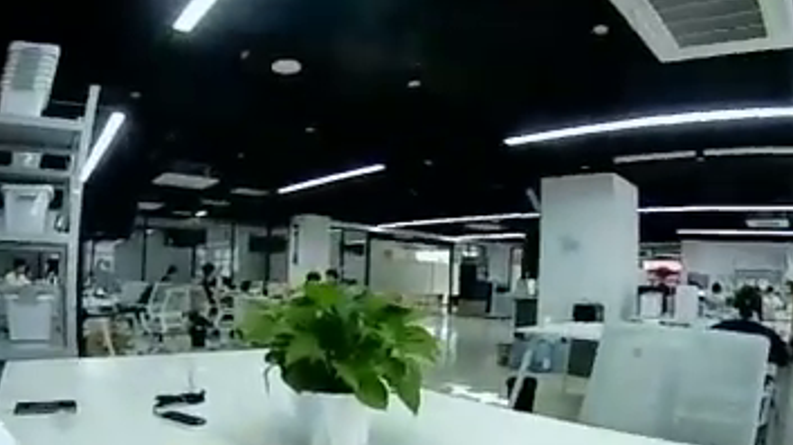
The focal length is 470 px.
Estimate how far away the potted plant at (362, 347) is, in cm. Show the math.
Real size ≈ 25.6 cm
Endpoints: (293, 389), (417, 316)
Size in the image = √((417 - 293)² + (389 - 316)²) = 144 px
Distance = focal length · real size / size in the image = 470 · 25.6 / 144 = 83.6 cm
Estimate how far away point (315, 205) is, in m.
5.67
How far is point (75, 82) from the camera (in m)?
3.08
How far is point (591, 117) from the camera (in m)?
3.61
